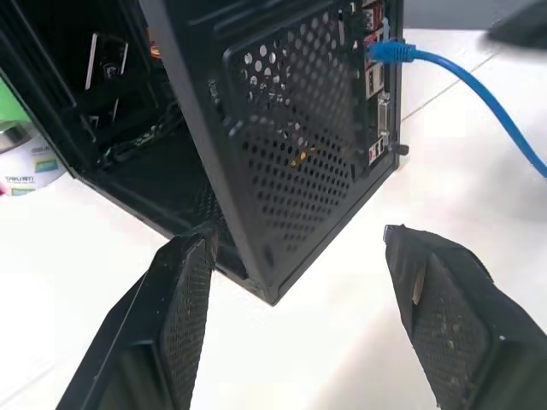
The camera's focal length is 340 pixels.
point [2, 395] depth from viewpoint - 0.21 meters
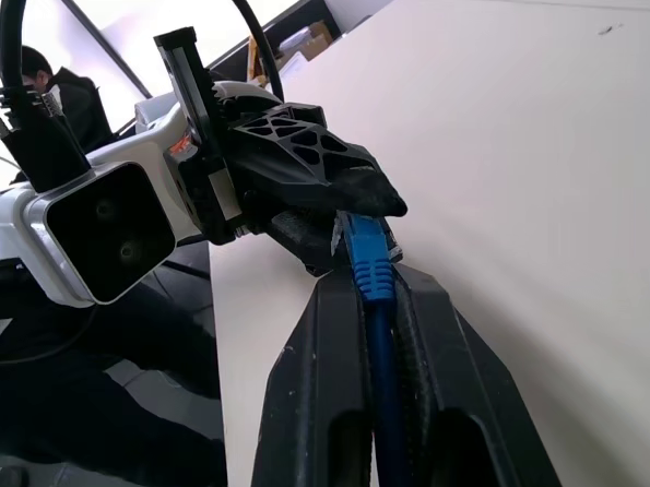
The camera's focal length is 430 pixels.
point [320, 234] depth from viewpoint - 0.14 meters
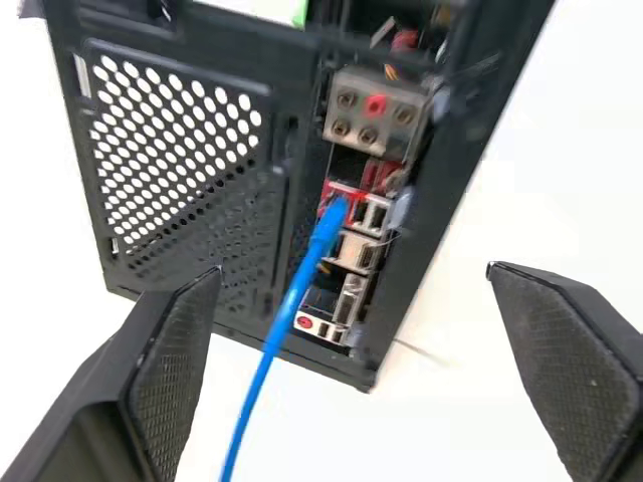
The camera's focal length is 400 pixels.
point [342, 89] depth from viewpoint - 0.15 meters
